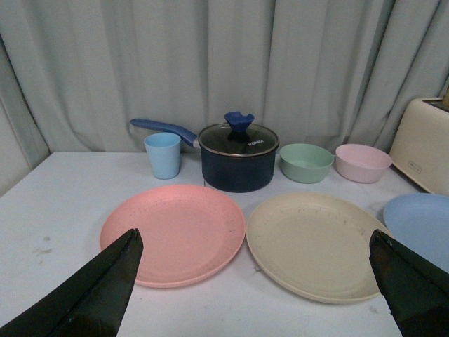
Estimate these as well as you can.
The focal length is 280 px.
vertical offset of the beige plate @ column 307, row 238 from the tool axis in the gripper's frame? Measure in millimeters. Down: 248 mm
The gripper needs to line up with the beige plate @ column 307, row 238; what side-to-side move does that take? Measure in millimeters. Right: 126 mm
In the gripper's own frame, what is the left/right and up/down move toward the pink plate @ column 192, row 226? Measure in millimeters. Left: 62 mm and down: 249 mm
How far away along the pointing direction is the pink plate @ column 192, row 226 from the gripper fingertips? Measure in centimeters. 29.1 cm
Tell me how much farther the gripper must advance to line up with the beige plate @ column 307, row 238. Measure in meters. 0.260 m
